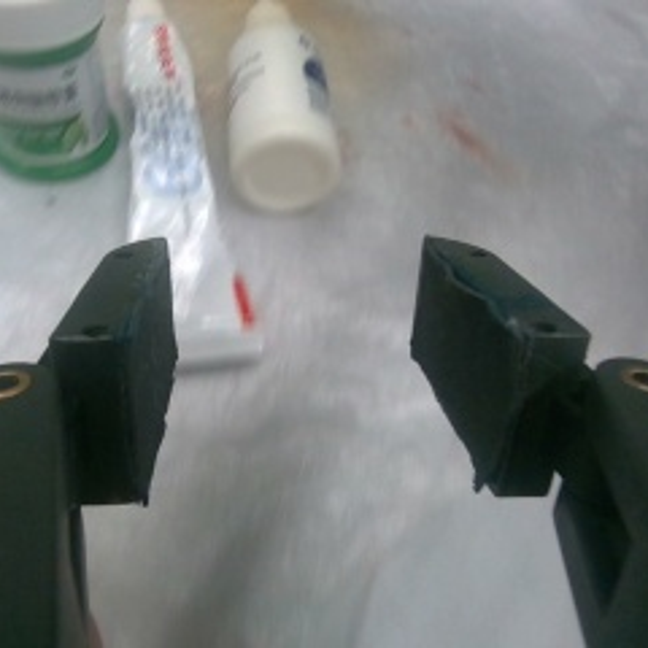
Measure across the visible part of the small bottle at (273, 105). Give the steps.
Physical span ≈ 2.7 cm
Opposite edges: (230, 105), (328, 105)
Span in pixels = 328 − 230 = 98 px
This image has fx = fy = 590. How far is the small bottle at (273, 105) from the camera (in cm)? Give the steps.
Distance from the camera = focal length × physical span / span in pixels = 590 × 2.7 / 98 = 16.3 cm
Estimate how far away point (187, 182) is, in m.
0.16
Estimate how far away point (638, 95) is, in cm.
23.1
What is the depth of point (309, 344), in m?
0.15
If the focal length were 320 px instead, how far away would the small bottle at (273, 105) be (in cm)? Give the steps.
Distance from the camera = focal length × physical span / span in pixels = 320 × 2.7 / 98 = 8.8 cm
